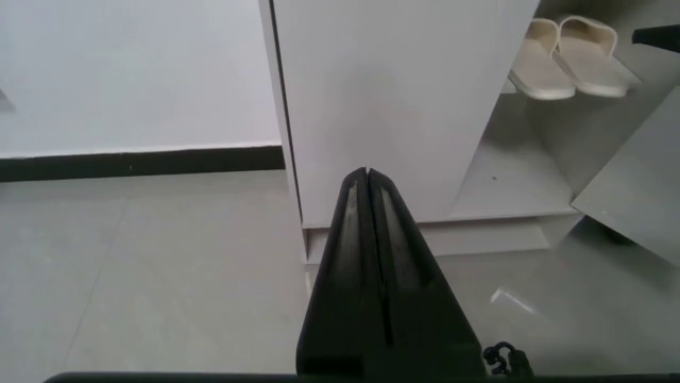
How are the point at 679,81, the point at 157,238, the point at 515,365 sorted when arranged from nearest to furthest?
the point at 679,81 < the point at 515,365 < the point at 157,238

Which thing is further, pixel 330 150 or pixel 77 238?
pixel 77 238

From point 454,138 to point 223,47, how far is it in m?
0.379

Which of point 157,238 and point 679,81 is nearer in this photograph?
point 679,81

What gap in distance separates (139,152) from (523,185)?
2.272ft

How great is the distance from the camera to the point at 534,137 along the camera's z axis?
0.607 m

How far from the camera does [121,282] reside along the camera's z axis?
588 millimetres

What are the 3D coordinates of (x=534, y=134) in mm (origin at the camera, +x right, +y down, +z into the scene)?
(349, -105, 614)

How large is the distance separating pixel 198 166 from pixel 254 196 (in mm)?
133

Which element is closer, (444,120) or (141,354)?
(444,120)

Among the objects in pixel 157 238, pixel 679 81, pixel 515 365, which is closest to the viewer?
pixel 679 81

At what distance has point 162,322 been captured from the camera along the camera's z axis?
0.549 meters

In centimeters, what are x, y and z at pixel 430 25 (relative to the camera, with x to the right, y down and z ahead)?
(7.7, -14.0, 28.8)

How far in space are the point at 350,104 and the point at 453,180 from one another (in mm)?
183

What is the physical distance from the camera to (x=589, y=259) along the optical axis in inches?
24.56

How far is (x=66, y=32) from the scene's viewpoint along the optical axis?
0.506 meters

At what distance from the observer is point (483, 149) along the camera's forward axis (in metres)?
0.594

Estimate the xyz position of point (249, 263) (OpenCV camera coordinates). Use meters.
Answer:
(-0.155, 0.121, 0.607)

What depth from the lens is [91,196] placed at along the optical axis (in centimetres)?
68.5

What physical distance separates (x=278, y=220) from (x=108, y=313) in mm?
312

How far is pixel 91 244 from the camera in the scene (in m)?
0.628

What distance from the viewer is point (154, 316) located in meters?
0.555

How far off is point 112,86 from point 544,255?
0.805 m
